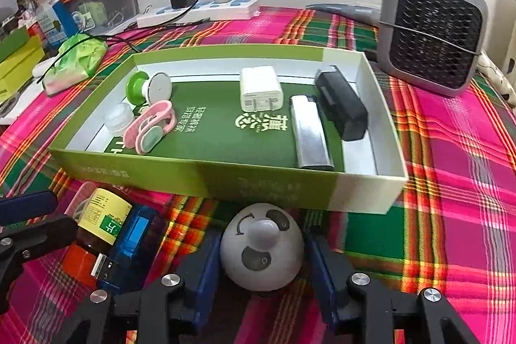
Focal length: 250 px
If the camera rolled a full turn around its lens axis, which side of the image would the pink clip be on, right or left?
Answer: Left.
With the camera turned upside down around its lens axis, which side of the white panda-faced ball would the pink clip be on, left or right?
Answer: Right.
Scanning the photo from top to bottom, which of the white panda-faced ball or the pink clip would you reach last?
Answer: The white panda-faced ball.
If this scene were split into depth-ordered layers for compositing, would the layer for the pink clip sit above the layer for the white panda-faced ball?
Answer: No.
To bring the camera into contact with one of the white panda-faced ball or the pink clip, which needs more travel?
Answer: The pink clip.
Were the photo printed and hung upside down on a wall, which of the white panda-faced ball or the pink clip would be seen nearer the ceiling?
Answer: The white panda-faced ball.
